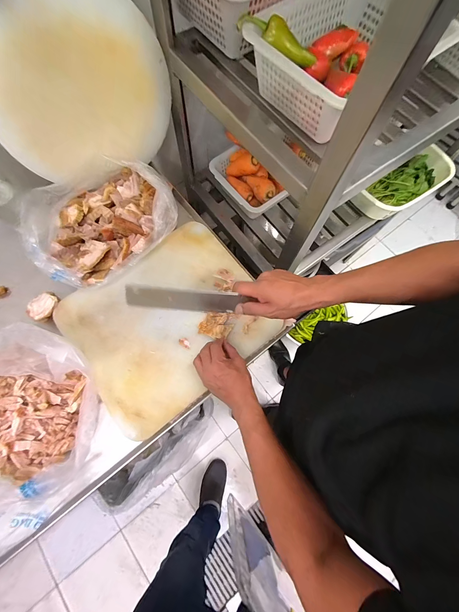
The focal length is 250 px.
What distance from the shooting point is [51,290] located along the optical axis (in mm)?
570

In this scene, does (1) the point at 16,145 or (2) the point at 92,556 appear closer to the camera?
(1) the point at 16,145

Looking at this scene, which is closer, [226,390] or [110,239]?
[226,390]

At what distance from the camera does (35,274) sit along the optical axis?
0.58 m

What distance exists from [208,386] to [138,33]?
663mm

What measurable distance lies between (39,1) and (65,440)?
2.375 ft

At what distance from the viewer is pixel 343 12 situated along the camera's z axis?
1.550ft

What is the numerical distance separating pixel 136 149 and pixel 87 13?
0.748ft

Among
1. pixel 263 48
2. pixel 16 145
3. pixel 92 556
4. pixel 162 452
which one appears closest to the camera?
pixel 263 48

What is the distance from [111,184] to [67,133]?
0.12m

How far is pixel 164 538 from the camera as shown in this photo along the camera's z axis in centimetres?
109.6

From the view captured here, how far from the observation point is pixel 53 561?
107.1 cm

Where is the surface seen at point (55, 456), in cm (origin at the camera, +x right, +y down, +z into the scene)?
(-31.2, 27.0, 44.7)

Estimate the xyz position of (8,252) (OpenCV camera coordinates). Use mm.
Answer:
(-527, -127, 593)

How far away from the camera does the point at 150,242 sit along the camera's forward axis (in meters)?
0.55

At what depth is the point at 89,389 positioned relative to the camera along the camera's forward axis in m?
0.44

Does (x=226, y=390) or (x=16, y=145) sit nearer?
(x=226, y=390)

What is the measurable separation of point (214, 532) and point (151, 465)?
344mm

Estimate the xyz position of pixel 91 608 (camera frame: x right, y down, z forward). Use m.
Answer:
(-0.567, 1.244, 1.019)

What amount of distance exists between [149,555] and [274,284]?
137.6 centimetres

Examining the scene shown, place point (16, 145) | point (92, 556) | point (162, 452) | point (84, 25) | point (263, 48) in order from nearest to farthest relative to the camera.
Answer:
point (263, 48)
point (84, 25)
point (16, 145)
point (162, 452)
point (92, 556)

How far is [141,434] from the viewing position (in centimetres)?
46.0

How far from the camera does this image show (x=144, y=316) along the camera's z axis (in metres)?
0.54
